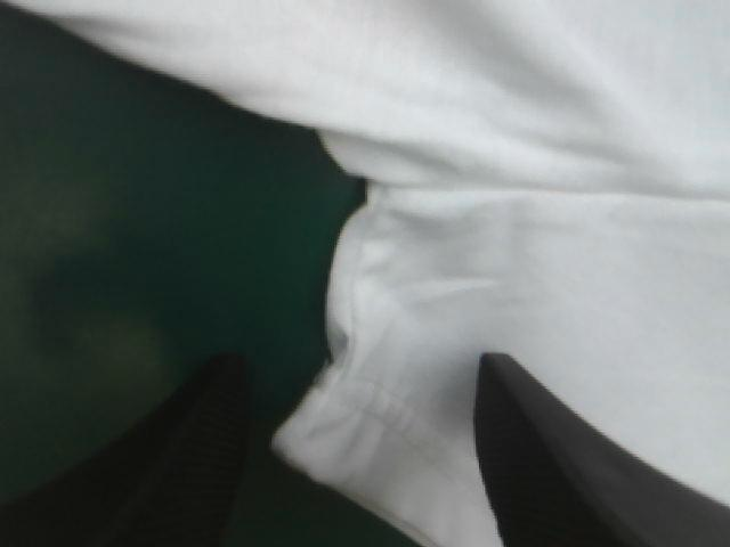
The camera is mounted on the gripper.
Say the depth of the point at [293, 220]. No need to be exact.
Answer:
113 mm
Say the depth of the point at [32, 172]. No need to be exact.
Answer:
100 mm
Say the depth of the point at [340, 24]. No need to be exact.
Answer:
97 mm
